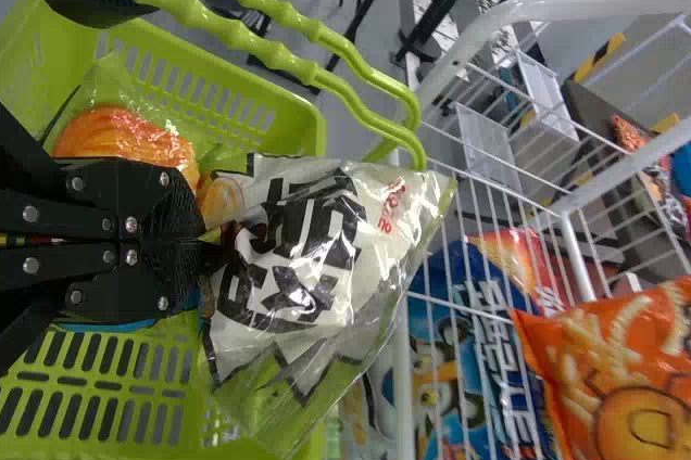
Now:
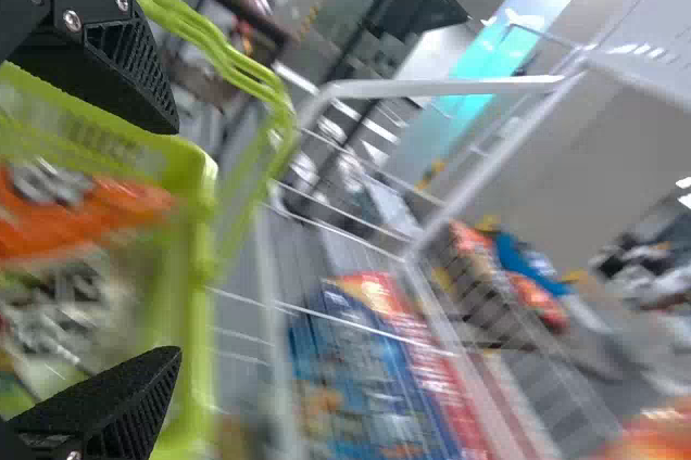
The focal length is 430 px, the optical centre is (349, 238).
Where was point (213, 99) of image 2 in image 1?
out of view
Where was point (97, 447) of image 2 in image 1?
on the gripper
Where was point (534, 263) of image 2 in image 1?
out of view
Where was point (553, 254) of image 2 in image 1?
out of view
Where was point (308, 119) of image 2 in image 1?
[471, 49]
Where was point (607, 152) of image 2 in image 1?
out of view
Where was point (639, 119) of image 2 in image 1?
out of view
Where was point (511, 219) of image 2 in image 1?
out of view
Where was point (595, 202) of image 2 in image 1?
out of view
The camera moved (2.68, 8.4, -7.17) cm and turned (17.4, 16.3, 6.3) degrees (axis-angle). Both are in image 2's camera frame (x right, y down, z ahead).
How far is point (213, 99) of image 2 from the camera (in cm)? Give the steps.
Same point in image 1: out of view, so can't triangulate
Depth ≈ 207.7 cm
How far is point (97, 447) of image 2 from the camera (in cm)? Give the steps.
Same point in image 1: it moves with the camera, so can't triangulate
Depth ≈ 10.0 cm
